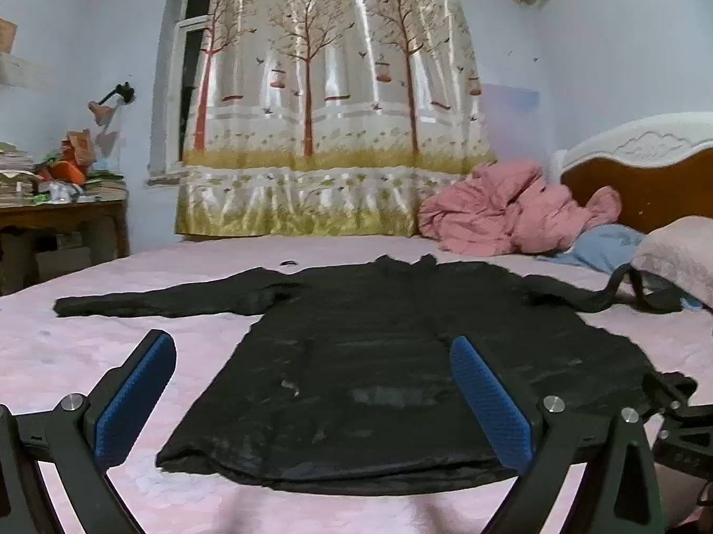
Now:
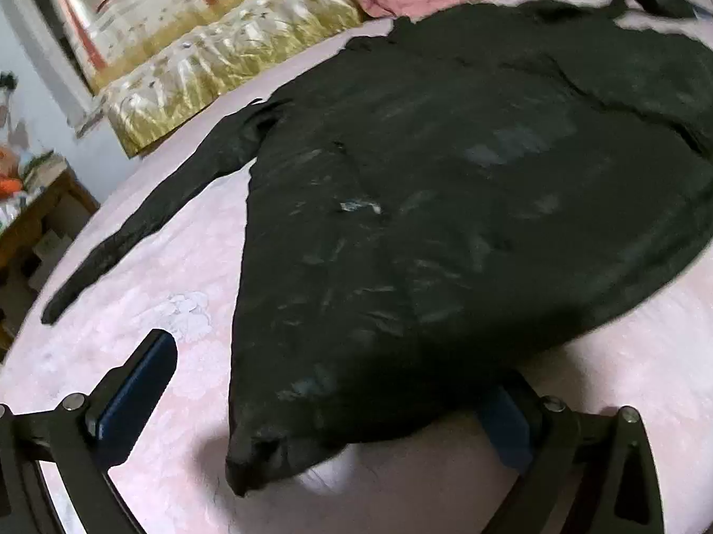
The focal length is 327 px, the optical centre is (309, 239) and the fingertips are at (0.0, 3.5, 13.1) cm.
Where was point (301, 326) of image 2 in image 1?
[224, 420]
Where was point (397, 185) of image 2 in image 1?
[312, 387]
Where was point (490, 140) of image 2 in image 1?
[372, 389]
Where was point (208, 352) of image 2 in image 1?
[170, 407]
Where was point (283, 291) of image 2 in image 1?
[225, 403]
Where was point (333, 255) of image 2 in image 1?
[259, 402]
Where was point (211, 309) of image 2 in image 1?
[183, 389]
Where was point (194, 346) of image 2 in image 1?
[165, 400]
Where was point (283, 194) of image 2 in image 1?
[258, 356]
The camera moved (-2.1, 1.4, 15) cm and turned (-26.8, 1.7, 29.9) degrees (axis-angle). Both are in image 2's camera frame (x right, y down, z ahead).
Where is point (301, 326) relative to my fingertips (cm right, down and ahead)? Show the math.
In image 1: (224, 420)
Lens distortion: too large to triangulate
Estimated depth ~ 12.7 cm
Right of the camera = (x - centre x) * depth / focal length = (301 - 309) * 12.7 / 327 = -0.3 cm
Down from the camera = (y - centre y) * depth / focal length = (326 - 239) * 12.7 / 327 = 3.4 cm
Offset = (right, down, depth) - fingertips = (-0.3, 3.4, 12.7) - (0.0, 3.5, 13.1) = (-0.3, -0.1, -0.4) cm
Is that point where the fingertips would close? yes
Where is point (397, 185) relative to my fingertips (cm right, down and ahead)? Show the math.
In image 1: (312, 387)
Lens distortion: too large to triangulate
Estimated depth ~ 17.5 cm
Right of the camera = (x - centre x) * depth / focal length = (397 - 309) * 17.5 / 327 = 4.7 cm
Down from the camera = (y - centre y) * depth / focal length = (185 - 239) * 17.5 / 327 = -2.9 cm
Offset = (right, down, depth) - fingertips = (4.7, -2.9, 17.5) - (0.0, 3.5, 13.1) = (4.7, -6.4, 4.4) cm
Is that point where the fingertips would close? no
